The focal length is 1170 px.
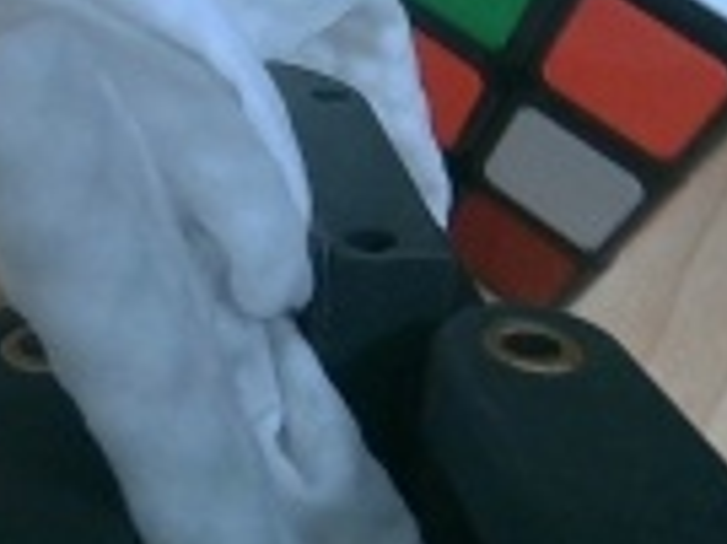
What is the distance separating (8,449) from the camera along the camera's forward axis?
2.60 inches

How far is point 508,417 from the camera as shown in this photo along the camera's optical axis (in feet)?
0.232

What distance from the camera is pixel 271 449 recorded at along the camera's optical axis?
0.078 m

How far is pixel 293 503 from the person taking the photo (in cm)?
7.8

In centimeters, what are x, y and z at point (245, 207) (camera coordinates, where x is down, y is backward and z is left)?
(-0.4, -7.4, 0.8)

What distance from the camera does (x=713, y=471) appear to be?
6.9 centimetres

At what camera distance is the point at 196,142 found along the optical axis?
0.237 ft

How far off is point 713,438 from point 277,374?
8.7cm

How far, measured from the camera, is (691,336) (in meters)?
0.158

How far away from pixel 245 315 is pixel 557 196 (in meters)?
0.043

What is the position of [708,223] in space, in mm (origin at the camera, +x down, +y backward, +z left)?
(-7, -165, -43)

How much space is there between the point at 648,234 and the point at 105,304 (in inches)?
4.40

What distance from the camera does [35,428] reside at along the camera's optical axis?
0.225ft

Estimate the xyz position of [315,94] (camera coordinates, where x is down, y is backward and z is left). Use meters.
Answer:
(-0.014, -0.092, 0.004)

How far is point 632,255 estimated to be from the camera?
0.526 ft
